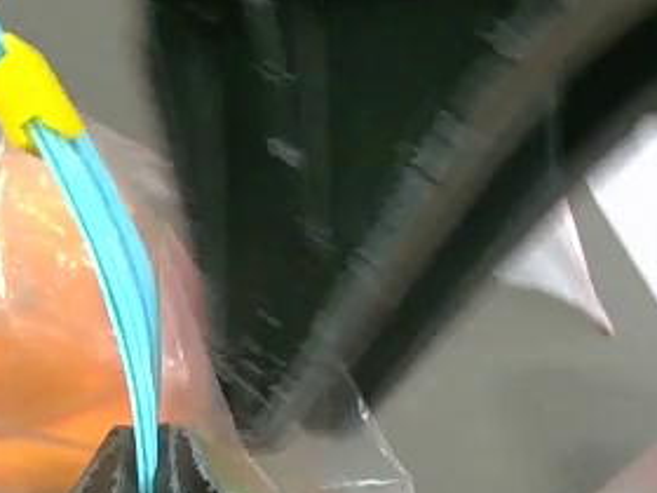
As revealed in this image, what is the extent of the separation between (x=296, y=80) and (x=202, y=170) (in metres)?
0.02

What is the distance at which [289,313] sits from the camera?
5.98 inches

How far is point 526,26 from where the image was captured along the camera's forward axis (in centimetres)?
12.3

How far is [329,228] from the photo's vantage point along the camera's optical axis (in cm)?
14.7

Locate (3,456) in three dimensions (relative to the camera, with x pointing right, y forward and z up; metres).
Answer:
(-0.059, 0.158, -0.038)

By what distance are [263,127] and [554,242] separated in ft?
1.43

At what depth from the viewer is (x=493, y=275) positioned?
6.60 inches

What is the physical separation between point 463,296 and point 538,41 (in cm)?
5.6

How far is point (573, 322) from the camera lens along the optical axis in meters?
0.58

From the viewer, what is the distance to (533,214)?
0.535ft

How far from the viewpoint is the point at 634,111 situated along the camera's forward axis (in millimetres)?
155

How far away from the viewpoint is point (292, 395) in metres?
0.15

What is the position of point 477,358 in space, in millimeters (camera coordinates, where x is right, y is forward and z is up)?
(73, 478, -57)

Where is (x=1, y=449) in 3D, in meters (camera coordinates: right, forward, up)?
(-0.059, 0.158, -0.037)

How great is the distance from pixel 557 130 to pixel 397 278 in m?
0.04

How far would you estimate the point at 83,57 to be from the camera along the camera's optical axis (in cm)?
38.3
